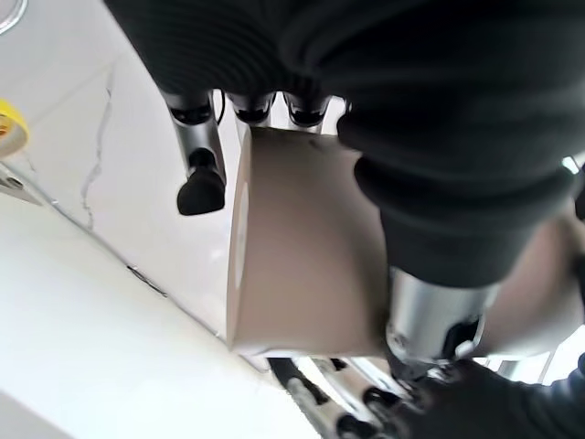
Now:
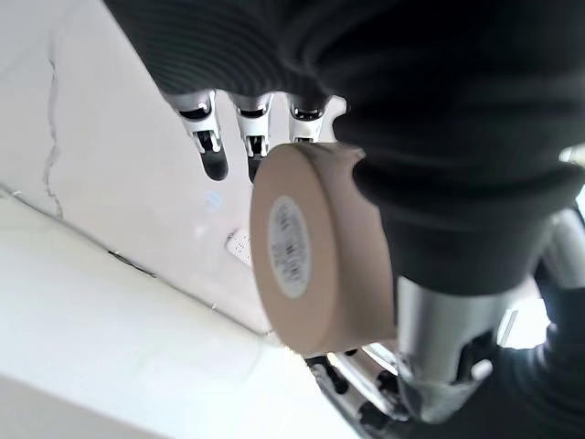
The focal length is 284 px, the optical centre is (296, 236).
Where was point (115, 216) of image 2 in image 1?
[139, 233]
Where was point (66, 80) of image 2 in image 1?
[118, 108]
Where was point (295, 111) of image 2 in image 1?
on the gripper
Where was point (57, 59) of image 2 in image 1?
[113, 90]
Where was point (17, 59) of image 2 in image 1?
[78, 86]
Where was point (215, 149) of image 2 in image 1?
moved
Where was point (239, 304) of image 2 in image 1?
hidden
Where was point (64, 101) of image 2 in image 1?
[113, 126]
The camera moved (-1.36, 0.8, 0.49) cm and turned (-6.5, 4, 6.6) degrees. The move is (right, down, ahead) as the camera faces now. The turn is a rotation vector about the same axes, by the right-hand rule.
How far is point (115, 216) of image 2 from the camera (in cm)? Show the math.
In image 1: (139, 233)
Lens distortion: small
With the camera's turn undone = (139, 233) rotated by (6.5, -4, -6.6) degrees = (110, 220)
Shift in x = 110 - 115 = -5 px, too small to triangulate
Depth by eye ~ 62.9 cm
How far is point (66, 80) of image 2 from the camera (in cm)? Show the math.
In image 1: (118, 108)
Lens distortion: small
With the camera's turn undone = (118, 108) rotated by (6.5, -4, -6.6) degrees = (60, 85)
Shift in x = 60 - 66 = -6 px, too small to triangulate
Depth by eye ~ 57.9 cm
